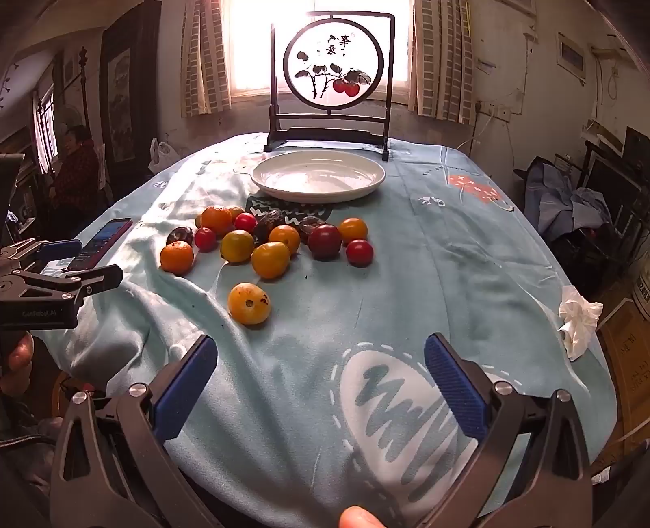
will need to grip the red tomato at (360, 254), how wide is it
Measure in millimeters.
Around 31 millimeters across.
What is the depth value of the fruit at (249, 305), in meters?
Looks like 0.21 meters.
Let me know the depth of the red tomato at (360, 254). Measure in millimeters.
Roughly 279 millimeters.
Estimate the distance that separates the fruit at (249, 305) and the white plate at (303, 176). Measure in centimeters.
They're about 36 centimeters apart.
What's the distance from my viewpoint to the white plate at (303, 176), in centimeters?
Its depth is about 49 centimeters.
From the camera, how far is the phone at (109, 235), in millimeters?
I'd say 337 millimeters.
